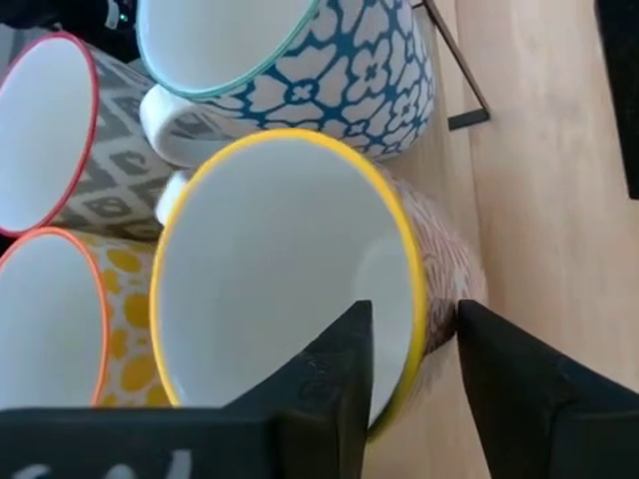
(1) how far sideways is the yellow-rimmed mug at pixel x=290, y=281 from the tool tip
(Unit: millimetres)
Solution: Close to 41 millimetres to the left.
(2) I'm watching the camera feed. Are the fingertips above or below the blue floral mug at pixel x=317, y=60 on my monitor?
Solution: The fingertips appear below the blue floral mug at pixel x=317, y=60 in the photo.
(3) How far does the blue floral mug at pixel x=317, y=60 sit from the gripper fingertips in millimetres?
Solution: 80 millimetres from the fingertips.
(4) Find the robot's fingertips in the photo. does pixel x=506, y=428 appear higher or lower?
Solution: Pixel x=506, y=428 is lower in the photo.
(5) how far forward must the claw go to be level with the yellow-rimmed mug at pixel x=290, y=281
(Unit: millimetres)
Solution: Estimated 39 millimetres.
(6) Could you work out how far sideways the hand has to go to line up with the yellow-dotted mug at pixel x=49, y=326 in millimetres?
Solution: About 142 millimetres to the left.
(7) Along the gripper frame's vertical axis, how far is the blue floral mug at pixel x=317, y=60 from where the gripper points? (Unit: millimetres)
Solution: The gripper should go 61 millimetres up.
